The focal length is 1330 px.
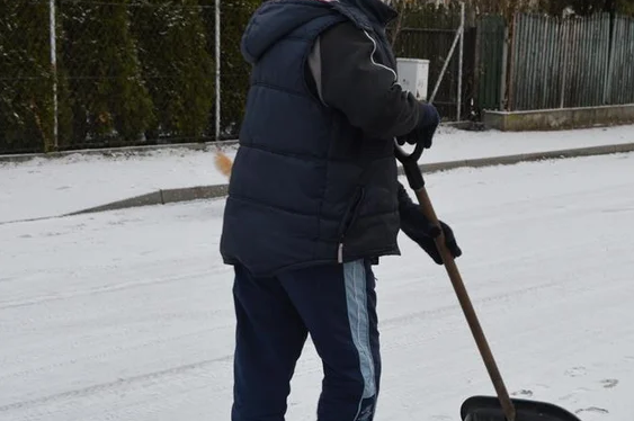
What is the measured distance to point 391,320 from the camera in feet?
25.0

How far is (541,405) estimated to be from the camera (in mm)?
4706

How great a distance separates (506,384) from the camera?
618 cm

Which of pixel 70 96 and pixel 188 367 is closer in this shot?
pixel 188 367

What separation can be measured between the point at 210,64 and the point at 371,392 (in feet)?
43.9

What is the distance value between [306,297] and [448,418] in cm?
183

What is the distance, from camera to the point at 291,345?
4.19 metres

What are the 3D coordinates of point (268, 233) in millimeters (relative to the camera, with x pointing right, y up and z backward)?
(-144, -70, -3994)

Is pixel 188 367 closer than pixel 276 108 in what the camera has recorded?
No

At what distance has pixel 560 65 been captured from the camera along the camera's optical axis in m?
21.1

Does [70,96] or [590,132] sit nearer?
[70,96]

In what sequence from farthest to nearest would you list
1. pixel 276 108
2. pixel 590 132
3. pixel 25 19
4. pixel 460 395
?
pixel 590 132 → pixel 25 19 → pixel 460 395 → pixel 276 108

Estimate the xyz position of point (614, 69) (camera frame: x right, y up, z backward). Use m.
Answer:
(5.00, 2.39, -22.17)

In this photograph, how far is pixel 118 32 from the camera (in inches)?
633

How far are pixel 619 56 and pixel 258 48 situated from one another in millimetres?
19092

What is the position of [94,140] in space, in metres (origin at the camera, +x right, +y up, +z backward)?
(-2.68, 0.84, -16.32)

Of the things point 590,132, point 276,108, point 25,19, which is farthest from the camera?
point 590,132

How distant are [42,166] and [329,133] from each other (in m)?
11.5

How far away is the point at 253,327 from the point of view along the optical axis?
415 cm

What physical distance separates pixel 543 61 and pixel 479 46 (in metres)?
1.23

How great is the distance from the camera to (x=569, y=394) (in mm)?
5922

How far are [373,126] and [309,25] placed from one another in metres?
0.36

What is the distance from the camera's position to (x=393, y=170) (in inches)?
165
